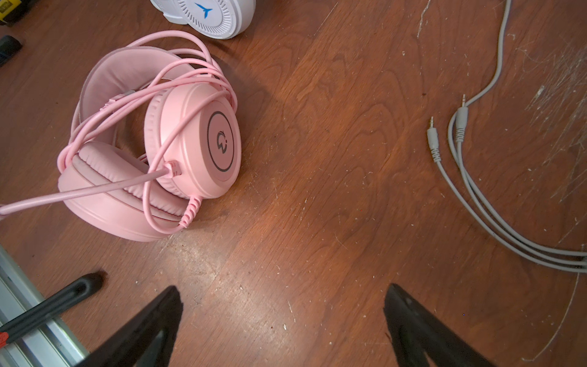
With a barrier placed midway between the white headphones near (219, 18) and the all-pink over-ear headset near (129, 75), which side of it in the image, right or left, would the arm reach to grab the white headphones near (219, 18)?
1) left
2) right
2
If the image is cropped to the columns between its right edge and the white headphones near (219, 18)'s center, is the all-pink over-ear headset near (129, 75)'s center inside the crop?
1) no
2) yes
1
